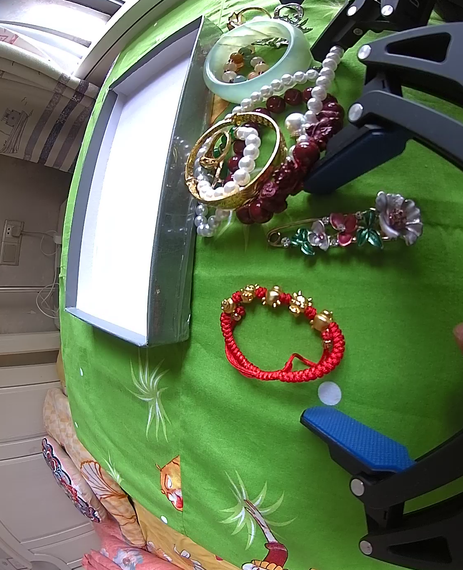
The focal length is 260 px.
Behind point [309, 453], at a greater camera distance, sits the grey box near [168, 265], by 3.3 cm.
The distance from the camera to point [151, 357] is 18.6 cm.
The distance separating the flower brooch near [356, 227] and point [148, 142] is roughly 20.3 cm.
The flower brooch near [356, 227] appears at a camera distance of 9.9 cm.
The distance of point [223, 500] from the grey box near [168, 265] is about 17.2 cm.
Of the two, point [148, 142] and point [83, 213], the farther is point [83, 213].
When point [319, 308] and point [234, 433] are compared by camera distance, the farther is point [234, 433].
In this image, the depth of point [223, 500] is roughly 13.9 cm.
